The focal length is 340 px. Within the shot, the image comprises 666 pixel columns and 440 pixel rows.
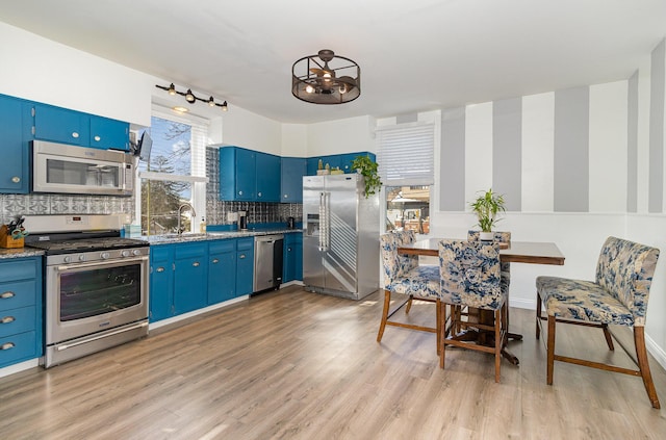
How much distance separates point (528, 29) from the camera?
2768 millimetres

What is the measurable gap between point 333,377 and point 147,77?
3.57 metres

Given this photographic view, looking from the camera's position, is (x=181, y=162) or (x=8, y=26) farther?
(x=181, y=162)

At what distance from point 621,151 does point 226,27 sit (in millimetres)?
4348

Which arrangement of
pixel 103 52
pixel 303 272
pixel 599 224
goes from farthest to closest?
pixel 303 272, pixel 599 224, pixel 103 52

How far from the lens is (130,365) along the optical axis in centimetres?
273

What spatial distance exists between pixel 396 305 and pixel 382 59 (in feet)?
9.56

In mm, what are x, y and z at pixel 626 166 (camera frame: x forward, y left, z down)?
(3869, -3304, -597)

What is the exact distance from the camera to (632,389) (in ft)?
7.86

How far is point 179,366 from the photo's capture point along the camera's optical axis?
2725 millimetres

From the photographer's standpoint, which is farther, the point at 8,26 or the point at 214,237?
the point at 214,237

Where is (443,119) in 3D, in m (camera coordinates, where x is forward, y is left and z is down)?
(4.91, -1.58, -1.44)

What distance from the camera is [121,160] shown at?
133 inches

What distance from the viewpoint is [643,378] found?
2.26m

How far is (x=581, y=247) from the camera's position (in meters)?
4.10

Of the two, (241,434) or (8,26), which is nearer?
(241,434)

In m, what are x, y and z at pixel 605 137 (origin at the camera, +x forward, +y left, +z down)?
(3.97, -3.14, -0.95)

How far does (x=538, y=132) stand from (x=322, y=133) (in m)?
3.10

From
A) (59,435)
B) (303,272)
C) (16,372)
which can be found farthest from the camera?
(303,272)

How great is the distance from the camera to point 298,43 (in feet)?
9.86

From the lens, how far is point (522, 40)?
2.93 metres

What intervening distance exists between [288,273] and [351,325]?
1934 mm

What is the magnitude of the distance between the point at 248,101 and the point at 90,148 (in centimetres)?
206
